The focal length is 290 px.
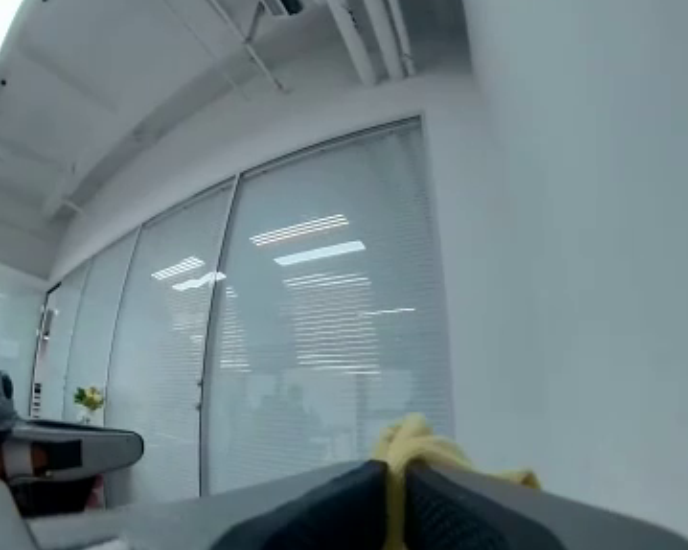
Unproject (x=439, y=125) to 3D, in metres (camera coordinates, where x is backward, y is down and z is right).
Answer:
(-1.194, -0.678, 0.400)

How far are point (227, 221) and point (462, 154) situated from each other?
120.7 cm

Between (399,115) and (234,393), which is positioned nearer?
(234,393)

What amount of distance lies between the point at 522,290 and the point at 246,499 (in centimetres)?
91.1

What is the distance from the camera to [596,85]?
243 millimetres

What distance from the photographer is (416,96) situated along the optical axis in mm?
1334

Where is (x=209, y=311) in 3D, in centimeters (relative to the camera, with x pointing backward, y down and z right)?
(-136.1, 16.0, -64.9)

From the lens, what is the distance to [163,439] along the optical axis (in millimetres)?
1239

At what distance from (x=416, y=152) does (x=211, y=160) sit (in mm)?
1400

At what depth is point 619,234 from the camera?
248mm

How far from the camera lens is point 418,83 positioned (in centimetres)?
137.5

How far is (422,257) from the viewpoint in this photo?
1.00 m

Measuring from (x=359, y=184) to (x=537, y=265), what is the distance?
0.84 meters

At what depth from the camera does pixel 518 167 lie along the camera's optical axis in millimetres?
724

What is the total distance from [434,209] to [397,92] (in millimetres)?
805

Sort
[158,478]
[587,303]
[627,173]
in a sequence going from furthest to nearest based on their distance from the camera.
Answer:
[158,478] → [587,303] → [627,173]

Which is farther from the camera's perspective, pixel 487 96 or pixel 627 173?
pixel 487 96

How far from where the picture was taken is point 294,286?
47.10 inches

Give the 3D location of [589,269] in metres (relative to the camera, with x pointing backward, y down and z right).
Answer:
(-0.338, -0.022, 0.360)

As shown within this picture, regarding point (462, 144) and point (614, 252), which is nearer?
point (614, 252)

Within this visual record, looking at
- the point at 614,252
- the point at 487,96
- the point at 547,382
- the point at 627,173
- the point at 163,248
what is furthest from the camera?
the point at 163,248

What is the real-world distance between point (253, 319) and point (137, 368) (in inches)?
38.38

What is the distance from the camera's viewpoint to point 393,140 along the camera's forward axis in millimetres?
1298
